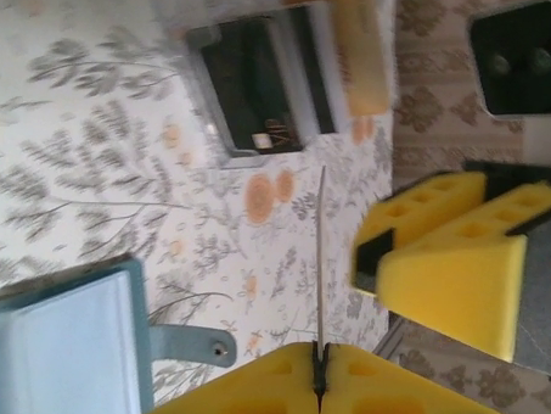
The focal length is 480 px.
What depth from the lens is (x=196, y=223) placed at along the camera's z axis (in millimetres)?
310

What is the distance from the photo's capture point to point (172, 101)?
28.3 centimetres

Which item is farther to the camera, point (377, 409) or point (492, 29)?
point (492, 29)

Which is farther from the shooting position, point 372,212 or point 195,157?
point 195,157

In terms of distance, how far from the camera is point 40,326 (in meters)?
0.208

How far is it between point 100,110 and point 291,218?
21.5cm

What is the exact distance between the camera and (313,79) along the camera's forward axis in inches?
11.50

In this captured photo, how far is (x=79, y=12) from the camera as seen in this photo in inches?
8.86

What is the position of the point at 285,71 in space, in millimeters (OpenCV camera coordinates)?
(6, -80, 279)

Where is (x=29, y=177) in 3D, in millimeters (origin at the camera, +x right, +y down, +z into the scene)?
(-106, -13, 212)

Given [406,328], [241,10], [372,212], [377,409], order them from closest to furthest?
[377,409] → [372,212] → [241,10] → [406,328]

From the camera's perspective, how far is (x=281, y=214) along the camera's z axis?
0.405 m

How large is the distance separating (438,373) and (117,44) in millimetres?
690

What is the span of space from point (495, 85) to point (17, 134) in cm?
19.6

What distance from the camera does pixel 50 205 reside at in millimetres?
222

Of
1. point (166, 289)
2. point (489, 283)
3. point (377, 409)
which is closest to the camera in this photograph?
point (377, 409)

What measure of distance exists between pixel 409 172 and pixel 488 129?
0.129 metres

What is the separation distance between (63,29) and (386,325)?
60.6 cm

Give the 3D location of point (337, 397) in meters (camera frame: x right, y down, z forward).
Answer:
(0.009, 0.028, 0.069)

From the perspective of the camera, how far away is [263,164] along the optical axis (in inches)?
14.71

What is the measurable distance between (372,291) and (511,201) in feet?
0.171

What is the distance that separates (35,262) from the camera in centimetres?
21.8

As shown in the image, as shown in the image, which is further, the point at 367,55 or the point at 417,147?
the point at 417,147
